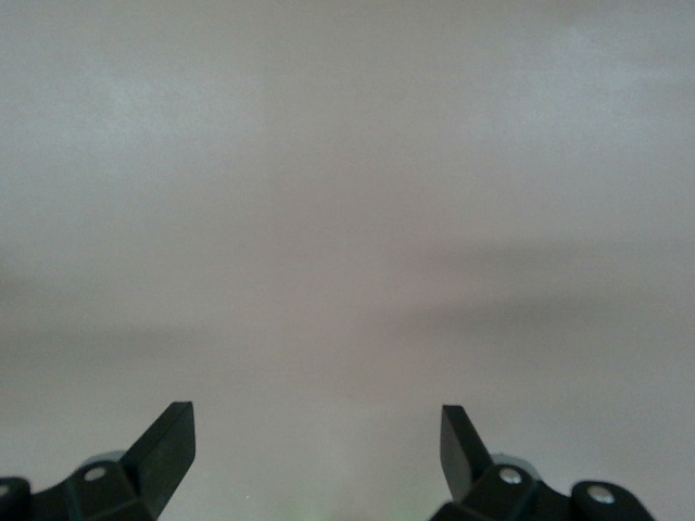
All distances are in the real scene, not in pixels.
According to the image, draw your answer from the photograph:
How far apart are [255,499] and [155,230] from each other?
406 mm

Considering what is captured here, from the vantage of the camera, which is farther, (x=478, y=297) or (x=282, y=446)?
(x=282, y=446)

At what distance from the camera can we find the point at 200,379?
0.56 meters

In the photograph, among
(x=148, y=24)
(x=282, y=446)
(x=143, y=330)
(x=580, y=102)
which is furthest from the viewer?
(x=282, y=446)

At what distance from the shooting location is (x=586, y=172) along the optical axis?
51.7 centimetres

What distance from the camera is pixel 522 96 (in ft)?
1.62

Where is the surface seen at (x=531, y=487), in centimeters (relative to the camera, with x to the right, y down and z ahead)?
(4.4, 5.4, 10.0)

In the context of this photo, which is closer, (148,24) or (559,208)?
(148,24)

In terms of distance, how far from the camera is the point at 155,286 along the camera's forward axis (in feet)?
1.73

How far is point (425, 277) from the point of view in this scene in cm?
53.9

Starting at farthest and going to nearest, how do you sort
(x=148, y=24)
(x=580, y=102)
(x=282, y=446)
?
(x=282, y=446)
(x=580, y=102)
(x=148, y=24)

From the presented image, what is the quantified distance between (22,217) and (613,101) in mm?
726

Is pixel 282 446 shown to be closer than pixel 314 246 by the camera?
No

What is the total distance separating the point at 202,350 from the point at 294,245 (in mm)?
186

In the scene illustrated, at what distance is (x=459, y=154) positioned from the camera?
507 mm

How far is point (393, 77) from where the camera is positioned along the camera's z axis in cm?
48.5

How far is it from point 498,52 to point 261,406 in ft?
1.76

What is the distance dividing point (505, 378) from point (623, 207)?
0.27 meters

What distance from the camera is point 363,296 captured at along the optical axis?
54.1 centimetres

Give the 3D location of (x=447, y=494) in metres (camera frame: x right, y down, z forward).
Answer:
(0.143, 0.341, 0.612)

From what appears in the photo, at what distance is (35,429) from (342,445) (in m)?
0.42

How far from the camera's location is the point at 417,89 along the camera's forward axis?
489 mm

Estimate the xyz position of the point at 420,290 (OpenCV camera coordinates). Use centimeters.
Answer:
(9.1, 3.6, 54.2)
